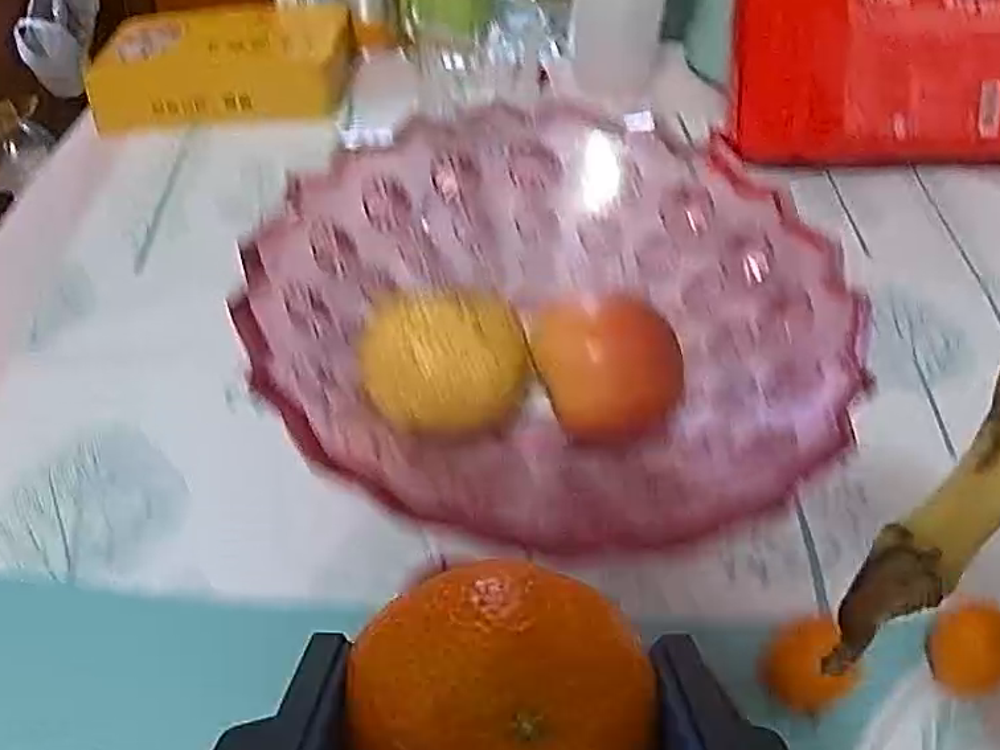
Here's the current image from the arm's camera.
<question>If a sonar at the camera pinged, whose echo would come back last, the red pack or the orange at x=501, y=721?
A) the orange B) the red pack</question>
<answer>B</answer>
<question>If someone meant to list the orange at x=501, y=721 and the red pack from left to right but mistakenly went right to left, which would they name first, the orange at x=501, y=721 or the red pack?
A) the orange B) the red pack</question>
<answer>B</answer>
<question>If the photo were mistakenly rotated 180 degrees and then flipped top-to-bottom, which side of centre would the red pack be on, right or left?
A) right B) left</question>
<answer>B</answer>
<question>Would the orange at x=501, y=721 lead if the red pack and the orange at x=501, y=721 got reeled in toward the camera together?
A) yes B) no</question>
<answer>A</answer>
<question>Which would be more likely to stick out past the edges of a small coaster if placed on it, the lemon or the red pack?
A) the red pack B) the lemon</question>
<answer>A</answer>
<question>Starting a slow downward pan at the top of the picture, which would a viewer see before the other: the red pack or the orange at x=501, y=721?
A) the orange B) the red pack</question>
<answer>B</answer>
